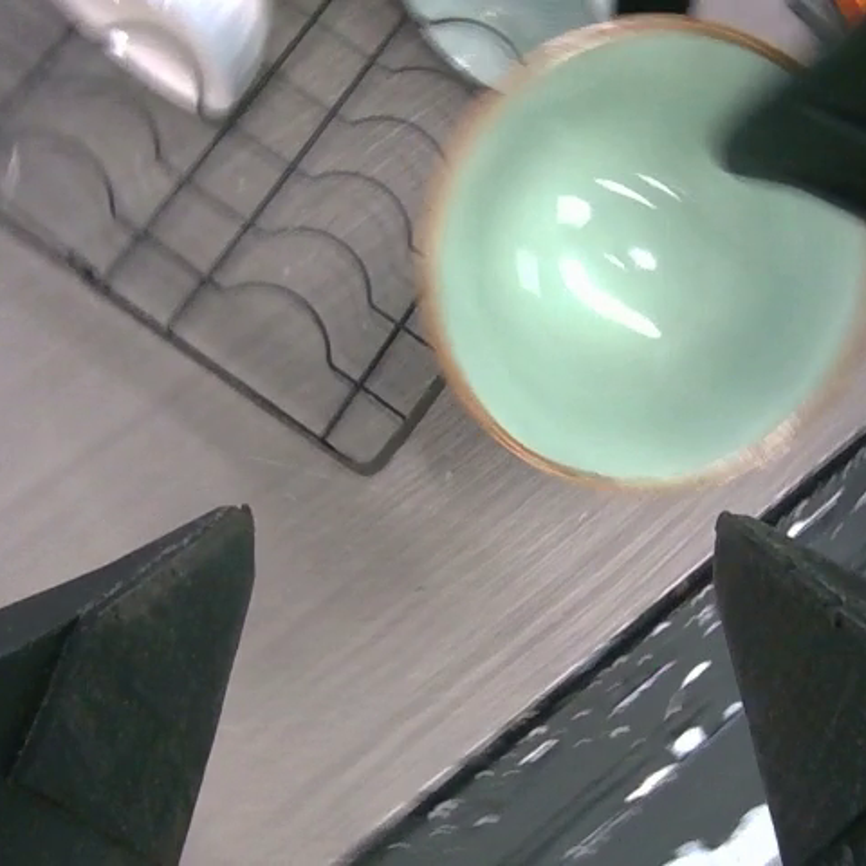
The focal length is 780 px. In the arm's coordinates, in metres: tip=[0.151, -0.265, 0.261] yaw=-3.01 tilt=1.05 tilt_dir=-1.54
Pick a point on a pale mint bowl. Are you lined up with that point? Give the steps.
Pale mint bowl: at (650, 287)
Where the gripper would land if it went straight down: (408, 556)
Error right in the picture ≈ 0.059 m
Error up in the picture ≈ 0.076 m
Picture right, in the arm's axes = (cos(yaw), sin(yaw)) = (cos(-3.01), sin(-3.01)) = (-0.991, -0.131)
Picture up, in the arm's axes = (-sin(yaw), cos(yaw)) = (0.131, -0.991)
Move = error right * picture right + error up * picture up = 0.059 * (-0.991, -0.131) + 0.076 * (0.131, -0.991) = (-0.049, -0.083) m
New position = tip + move = (0.151, -0.265) + (-0.049, -0.083) = (0.102, -0.348) m
Length of the move = sqrt((-0.049)^2 + (-0.083)^2) = 0.096 m
Lined up (within 0.02 m)? 0.096 >= 0.02, so no
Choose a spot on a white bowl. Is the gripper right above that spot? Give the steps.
White bowl: at (188, 44)
Where the gripper would land if it went straight down: (408, 556)
Error right in the picture ≈ -0.106 m
Error up in the picture ≈ 0.227 m
Picture right, in the arm's axes = (cos(yaw), sin(yaw)) = (cos(-3.01), sin(-3.01)) = (-0.991, -0.131)
Picture up, in the arm's axes = (-sin(yaw), cos(yaw)) = (0.131, -0.991)
Move = error right * picture right + error up * picture up = -0.106 * (-0.991, -0.131) + 0.227 * (0.131, -0.991) = (0.135, -0.211) m
New position = tip + move = (0.151, -0.265) + (0.135, -0.211) = (0.286, -0.476) m
Length of the move = sqrt(0.135^2 + (-0.211)^2) = 0.250 m
Lined up (within 0.02 m)? 0.250 >= 0.02, so no
